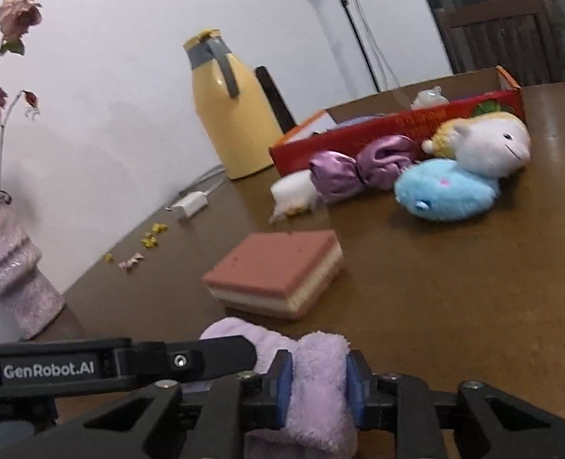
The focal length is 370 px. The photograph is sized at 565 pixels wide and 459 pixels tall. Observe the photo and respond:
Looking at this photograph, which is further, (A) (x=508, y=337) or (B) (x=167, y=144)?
(B) (x=167, y=144)

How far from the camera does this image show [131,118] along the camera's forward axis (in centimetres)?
88.1

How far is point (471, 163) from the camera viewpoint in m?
0.272

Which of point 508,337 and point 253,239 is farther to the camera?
point 253,239

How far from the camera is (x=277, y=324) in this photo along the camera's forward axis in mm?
270

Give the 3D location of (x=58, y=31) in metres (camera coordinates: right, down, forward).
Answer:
(-0.555, -0.498, 0.699)

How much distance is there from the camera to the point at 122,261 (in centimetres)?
64.4

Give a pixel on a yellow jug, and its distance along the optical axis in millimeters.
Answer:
(232, 110), 695 millimeters

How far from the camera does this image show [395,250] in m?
0.289

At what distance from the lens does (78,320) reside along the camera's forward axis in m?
0.484

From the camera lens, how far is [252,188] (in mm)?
649

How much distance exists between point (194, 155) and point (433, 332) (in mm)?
969

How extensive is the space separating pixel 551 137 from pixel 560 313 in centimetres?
30.2

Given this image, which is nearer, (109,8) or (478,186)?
(478,186)

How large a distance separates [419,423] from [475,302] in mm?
159

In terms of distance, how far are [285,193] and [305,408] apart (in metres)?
0.354

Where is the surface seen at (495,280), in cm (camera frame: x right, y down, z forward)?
(13.3, 3.0, 20.6)

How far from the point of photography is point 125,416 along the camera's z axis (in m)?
0.076
